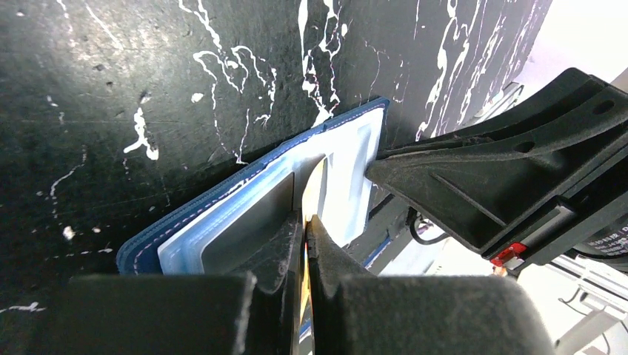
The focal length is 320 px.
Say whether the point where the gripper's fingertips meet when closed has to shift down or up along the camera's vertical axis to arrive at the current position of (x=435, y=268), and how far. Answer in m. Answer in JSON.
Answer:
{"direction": "down", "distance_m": 0.191}

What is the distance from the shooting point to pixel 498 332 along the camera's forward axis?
30 millimetres

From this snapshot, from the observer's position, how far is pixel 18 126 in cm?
6.6

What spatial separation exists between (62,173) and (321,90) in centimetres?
9.8

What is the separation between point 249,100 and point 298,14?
3.5 centimetres

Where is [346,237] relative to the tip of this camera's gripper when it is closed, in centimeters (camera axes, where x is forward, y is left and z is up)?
(6.4, -2.8, -2.0)

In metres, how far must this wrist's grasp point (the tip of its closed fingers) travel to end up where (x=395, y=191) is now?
0.074

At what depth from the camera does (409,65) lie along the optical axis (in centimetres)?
19.6

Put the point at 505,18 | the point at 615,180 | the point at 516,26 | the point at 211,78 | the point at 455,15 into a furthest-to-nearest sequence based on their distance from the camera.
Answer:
the point at 516,26, the point at 505,18, the point at 455,15, the point at 615,180, the point at 211,78

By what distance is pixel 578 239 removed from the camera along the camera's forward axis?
15.7 cm

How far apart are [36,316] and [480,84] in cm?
40.4

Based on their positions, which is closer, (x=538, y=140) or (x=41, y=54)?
(x=41, y=54)

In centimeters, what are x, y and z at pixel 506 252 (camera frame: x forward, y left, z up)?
(17.8, -11.1, -4.0)

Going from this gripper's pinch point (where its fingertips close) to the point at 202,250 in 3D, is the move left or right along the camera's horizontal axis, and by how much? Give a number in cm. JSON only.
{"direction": "left", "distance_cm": 3.5}

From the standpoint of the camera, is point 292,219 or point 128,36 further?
point 292,219

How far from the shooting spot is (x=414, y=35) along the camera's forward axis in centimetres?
18.2

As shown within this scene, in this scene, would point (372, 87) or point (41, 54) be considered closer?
point (41, 54)

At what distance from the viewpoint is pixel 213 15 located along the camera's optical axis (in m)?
0.088

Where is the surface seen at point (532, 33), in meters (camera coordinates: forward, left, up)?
(0.451, -0.320, 0.210)

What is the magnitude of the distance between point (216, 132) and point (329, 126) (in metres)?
0.062

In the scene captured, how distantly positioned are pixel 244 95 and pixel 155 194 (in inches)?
1.71

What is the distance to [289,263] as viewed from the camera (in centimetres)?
8.8

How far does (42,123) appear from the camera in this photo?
6.9 cm

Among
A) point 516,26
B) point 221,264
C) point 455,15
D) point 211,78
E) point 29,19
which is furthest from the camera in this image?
point 516,26

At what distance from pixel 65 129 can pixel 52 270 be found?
40 millimetres

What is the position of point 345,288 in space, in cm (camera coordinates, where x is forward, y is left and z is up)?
(3.4, -0.4, -1.2)

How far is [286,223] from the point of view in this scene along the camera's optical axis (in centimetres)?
12.8
